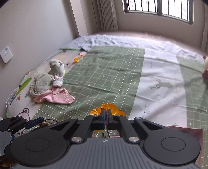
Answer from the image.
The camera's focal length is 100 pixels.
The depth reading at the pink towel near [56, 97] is 54 centimetres.
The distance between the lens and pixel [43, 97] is 54 centimetres.
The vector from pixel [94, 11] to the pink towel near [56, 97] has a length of 199 centimetres.
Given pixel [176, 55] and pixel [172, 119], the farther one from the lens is pixel [176, 55].
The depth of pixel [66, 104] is 50 centimetres.
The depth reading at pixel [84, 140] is 6 centimetres.
